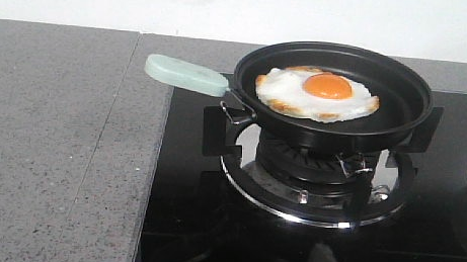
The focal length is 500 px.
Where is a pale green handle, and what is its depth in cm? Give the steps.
Position in the image: (170, 71)
Edge pixels: (145, 64), (228, 87)
Apparent size = sqrt((228 - 145)^2 + (87 - 64)^2) = 86 px
Actual size: about 6.2 cm
Depth = focal length * actual size / apparent size = 500 * 6.2 / 86 = 36.0 cm
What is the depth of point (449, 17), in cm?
64.9
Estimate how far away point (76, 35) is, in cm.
64.2
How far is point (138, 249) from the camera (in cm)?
37.1
